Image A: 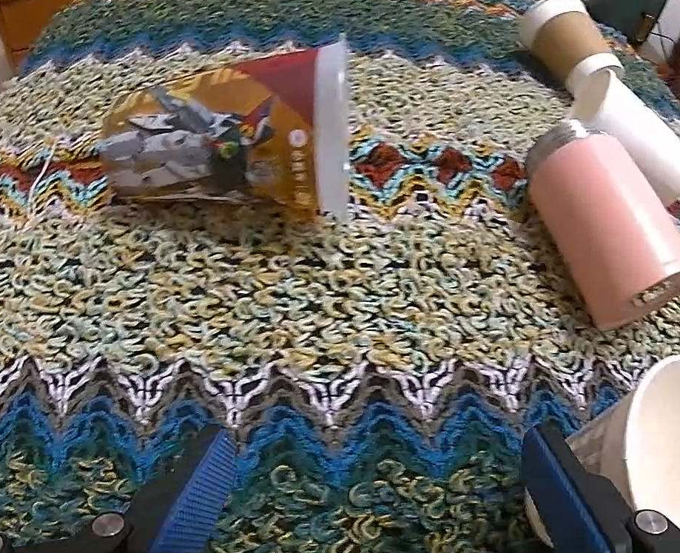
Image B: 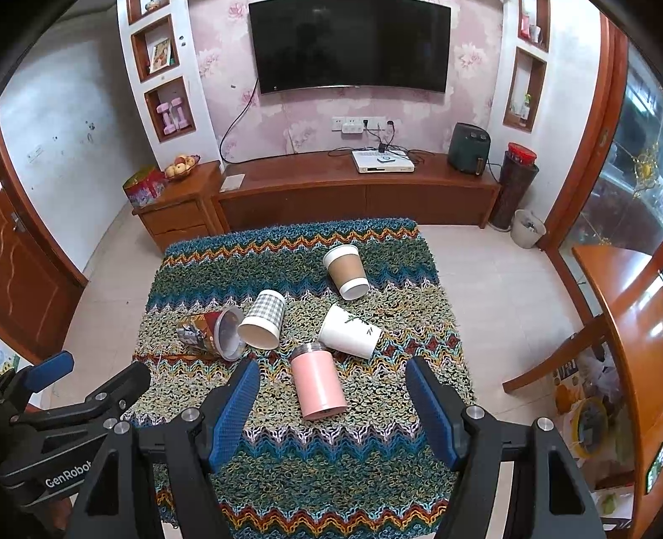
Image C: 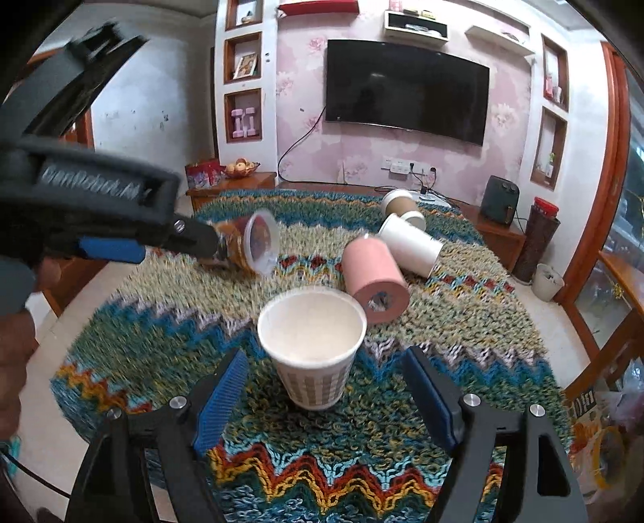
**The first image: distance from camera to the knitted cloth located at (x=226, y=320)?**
19.5 cm.

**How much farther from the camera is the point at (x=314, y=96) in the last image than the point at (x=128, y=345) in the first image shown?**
111.6 cm.

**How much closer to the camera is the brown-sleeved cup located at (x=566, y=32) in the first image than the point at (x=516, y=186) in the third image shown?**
89.0 cm.

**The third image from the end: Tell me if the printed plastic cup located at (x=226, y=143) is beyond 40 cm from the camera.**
Nope.

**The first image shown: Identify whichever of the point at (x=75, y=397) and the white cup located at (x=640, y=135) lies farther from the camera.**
The white cup located at (x=640, y=135).

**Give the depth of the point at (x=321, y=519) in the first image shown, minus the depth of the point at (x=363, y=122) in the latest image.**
-117.2 cm.

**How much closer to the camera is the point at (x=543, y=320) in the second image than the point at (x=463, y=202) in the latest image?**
43.9 cm.

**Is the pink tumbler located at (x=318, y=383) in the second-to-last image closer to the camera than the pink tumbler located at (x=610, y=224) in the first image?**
Nope.

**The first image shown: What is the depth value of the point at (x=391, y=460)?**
17.2 cm.

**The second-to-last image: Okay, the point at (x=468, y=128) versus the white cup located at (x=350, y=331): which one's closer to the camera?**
The white cup located at (x=350, y=331).

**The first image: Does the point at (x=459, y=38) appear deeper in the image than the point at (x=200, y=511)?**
Yep.

